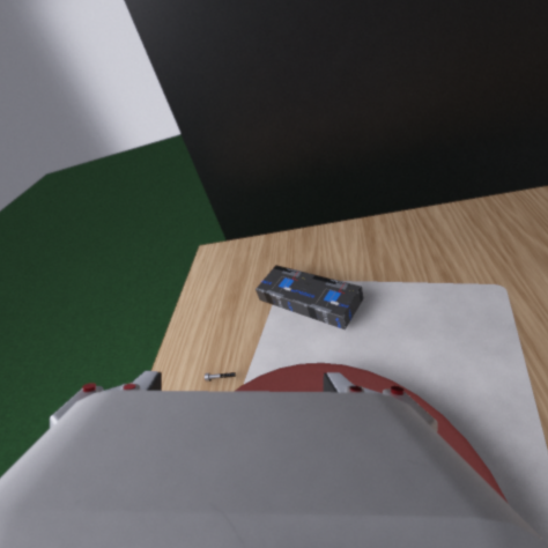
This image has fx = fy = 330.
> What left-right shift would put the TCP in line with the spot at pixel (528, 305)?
right by 268 millimetres
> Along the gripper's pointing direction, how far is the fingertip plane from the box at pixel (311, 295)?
234 millimetres
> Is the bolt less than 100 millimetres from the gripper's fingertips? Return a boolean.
false
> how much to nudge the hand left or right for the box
right by 78 millimetres
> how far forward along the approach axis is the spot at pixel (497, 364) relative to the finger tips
137 millimetres
